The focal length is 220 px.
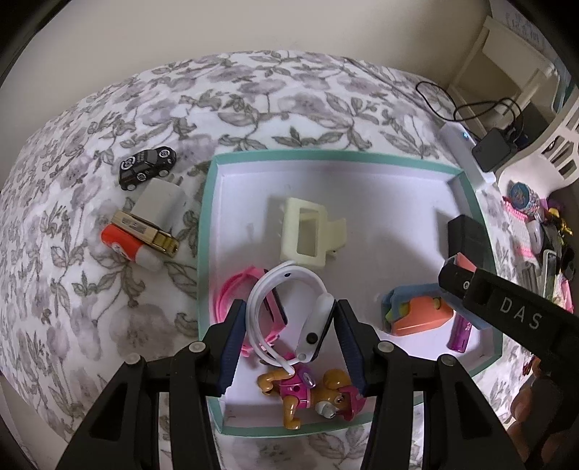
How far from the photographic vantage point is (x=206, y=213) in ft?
0.55

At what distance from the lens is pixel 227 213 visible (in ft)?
0.64

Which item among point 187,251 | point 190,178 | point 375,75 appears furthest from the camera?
point 375,75

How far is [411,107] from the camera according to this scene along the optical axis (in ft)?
0.89

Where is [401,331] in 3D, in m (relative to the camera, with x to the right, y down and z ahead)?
(0.089, 0.065, 0.151)

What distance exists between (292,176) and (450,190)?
0.20 metres

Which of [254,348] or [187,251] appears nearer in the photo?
[254,348]

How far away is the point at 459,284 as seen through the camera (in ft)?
0.36

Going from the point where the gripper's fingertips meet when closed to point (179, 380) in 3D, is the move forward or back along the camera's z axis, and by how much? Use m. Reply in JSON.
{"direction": "back", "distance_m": 0.074}

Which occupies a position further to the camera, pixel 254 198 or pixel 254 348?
pixel 254 198

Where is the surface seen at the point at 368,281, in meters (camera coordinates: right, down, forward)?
(0.070, 0.028, 0.183)

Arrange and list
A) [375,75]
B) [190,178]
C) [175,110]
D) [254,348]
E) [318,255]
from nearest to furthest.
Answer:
[254,348] < [318,255] < [190,178] < [175,110] < [375,75]

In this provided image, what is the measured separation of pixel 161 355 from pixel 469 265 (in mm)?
261

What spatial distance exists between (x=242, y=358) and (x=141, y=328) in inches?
3.84

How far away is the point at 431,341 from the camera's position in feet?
0.55

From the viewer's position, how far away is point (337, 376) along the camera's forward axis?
0.13 metres

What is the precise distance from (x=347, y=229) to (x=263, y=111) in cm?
18.1

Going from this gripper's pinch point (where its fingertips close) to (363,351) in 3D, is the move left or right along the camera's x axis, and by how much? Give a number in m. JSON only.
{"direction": "right", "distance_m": 0.028}

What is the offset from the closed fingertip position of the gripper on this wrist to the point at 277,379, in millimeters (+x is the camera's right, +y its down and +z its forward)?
(-8, 56, 4)

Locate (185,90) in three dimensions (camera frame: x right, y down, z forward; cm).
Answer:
(-16.1, -24.6, 25.4)

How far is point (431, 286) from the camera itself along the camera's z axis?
0.17 metres

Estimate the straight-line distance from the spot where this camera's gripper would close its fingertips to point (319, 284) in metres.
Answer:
0.02

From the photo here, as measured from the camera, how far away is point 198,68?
278 millimetres

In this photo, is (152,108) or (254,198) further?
(152,108)

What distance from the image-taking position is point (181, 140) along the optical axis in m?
0.22

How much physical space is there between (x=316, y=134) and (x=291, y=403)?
0.858 ft

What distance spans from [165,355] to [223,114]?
0.27 meters
